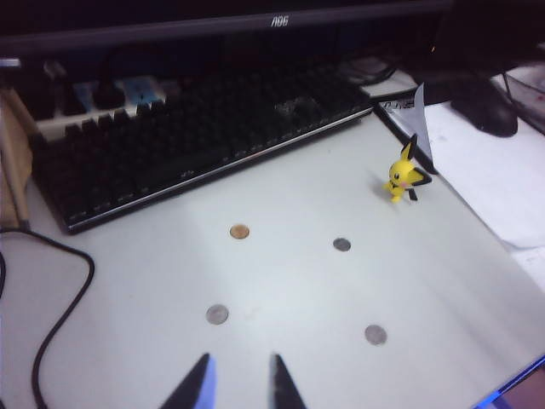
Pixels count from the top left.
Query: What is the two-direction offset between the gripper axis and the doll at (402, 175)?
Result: Right by 5.7 inches and down by 4.1 inches.
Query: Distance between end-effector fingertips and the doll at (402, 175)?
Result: 15.2 inches.
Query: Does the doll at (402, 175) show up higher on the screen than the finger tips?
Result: Yes.
